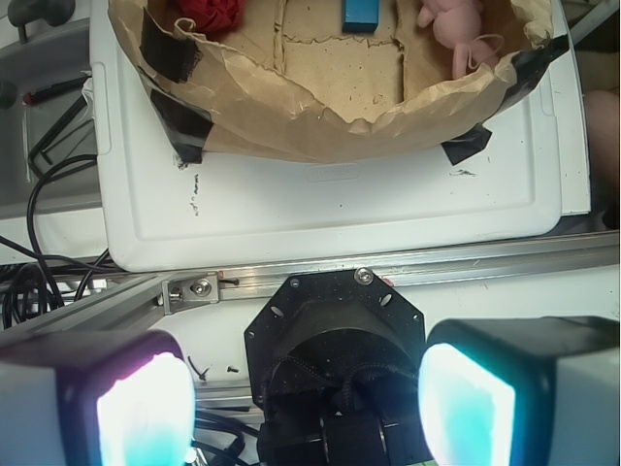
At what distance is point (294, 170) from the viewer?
289 millimetres

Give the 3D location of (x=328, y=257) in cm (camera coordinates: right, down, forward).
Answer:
(3.0, 1.9, 28.7)

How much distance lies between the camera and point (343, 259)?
0.942 feet

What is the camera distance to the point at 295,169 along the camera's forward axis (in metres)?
0.29

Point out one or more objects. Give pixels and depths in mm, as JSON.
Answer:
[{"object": "aluminium rail", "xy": [388, 268], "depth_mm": 286}]

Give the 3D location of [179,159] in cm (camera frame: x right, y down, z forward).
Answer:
(-10.6, -7.1, 29.1)

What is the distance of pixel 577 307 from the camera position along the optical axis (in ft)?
0.94

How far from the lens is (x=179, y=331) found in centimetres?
30.2

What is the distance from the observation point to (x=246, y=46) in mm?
276

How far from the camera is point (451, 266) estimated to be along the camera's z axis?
0.29 meters

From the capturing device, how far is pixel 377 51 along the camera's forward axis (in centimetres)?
27.6
